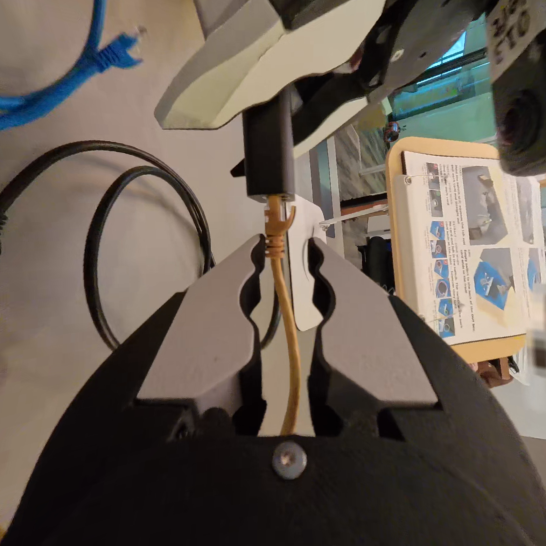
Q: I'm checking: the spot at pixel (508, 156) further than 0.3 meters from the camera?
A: No
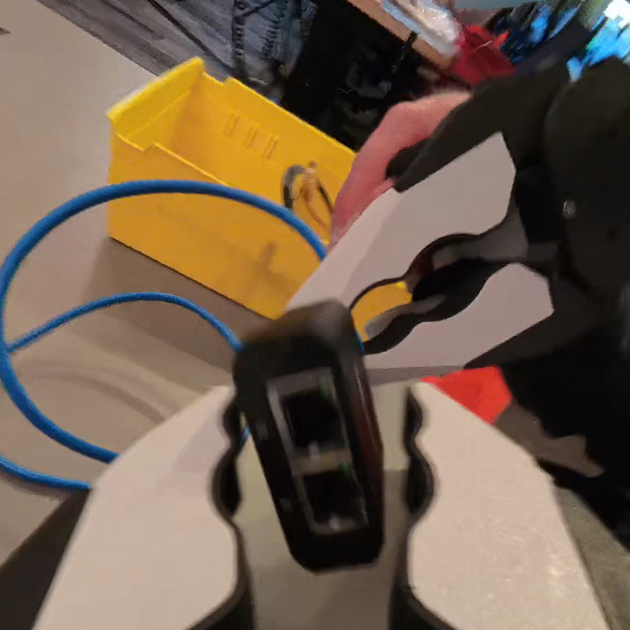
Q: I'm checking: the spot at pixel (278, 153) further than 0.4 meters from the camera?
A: Yes
